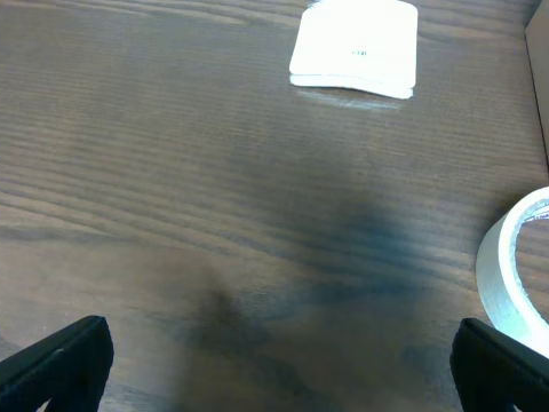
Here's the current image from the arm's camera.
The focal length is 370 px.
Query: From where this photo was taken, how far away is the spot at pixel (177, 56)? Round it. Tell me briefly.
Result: The distance between the lens and the spot at pixel (177, 56) is 26 centimeters.
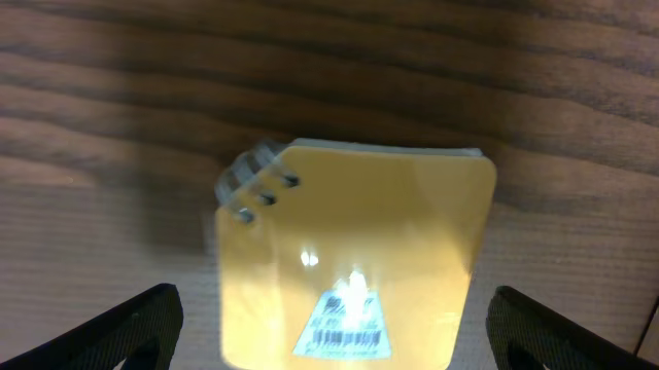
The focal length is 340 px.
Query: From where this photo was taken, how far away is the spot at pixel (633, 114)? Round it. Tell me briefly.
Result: The distance between the lens and the spot at pixel (633, 114) is 10 centimeters.
